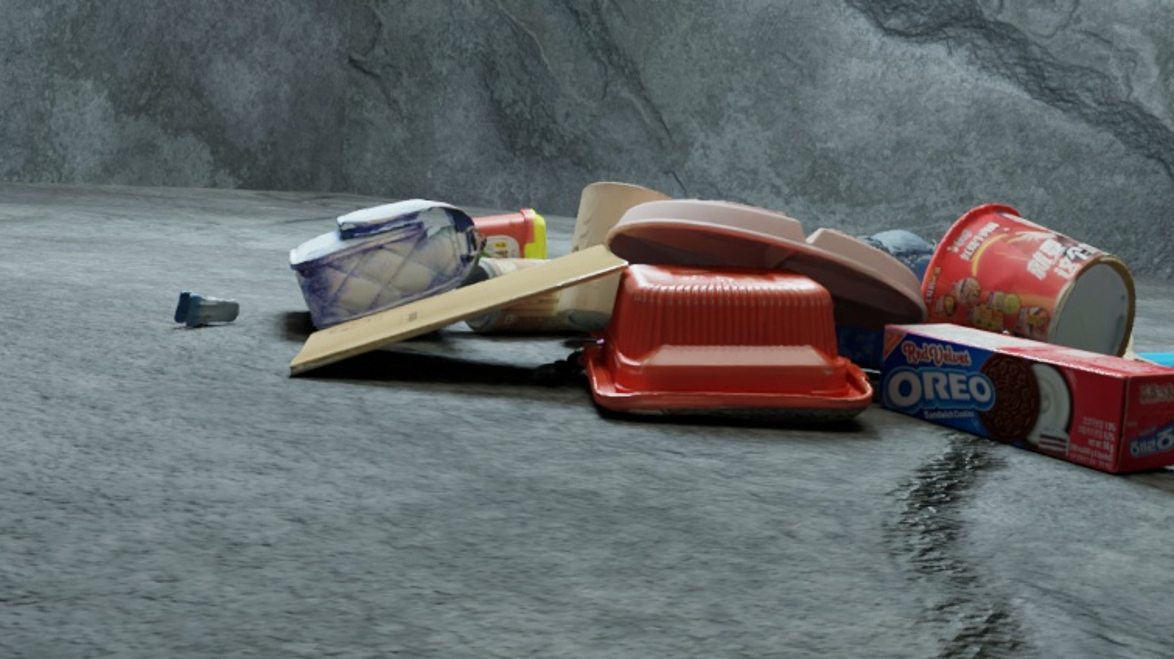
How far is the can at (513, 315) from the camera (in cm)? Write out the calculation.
Edges: (466, 321), (560, 321)
Real size across the line of sight ~ 7.4 cm
Size in the image = 560 - 466 = 94 px
Focal length ~ 1430 px
Distance from the camera = focal length * real size / size in the image = 1430 * 7.4 / 94 = 112.6 cm
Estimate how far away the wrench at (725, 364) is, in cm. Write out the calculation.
Edges: (589, 360), (865, 377)
Real size across the line of sight ~ 19.6 cm
Size in the image = sqrt((865 - 589)**2 + (377 - 360)**2) = 277 px
Distance from the camera = focal length * real size / size in the image = 1430 * 19.6 / 277 = 101.2 cm
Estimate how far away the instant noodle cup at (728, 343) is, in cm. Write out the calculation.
Edges: (581, 363), (864, 372)
Real size across the line of sight ~ 17.5 cm
Size in the image = sqrt((864 - 581)**2 + (372 - 363)**2) = 283 px
Distance from the camera = focal length * real size / size in the image = 1430 * 17.5 / 283 = 88.4 cm
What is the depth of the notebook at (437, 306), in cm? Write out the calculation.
Edges: (289, 364), (621, 259)
Real size across the line of sight ~ 22.5 cm
Size in the image = sqrt((621 - 289)**2 + (364 - 259)**2) = 348 px
Distance from the camera = focal length * real size / size in the image = 1430 * 22.5 / 348 = 92.5 cm
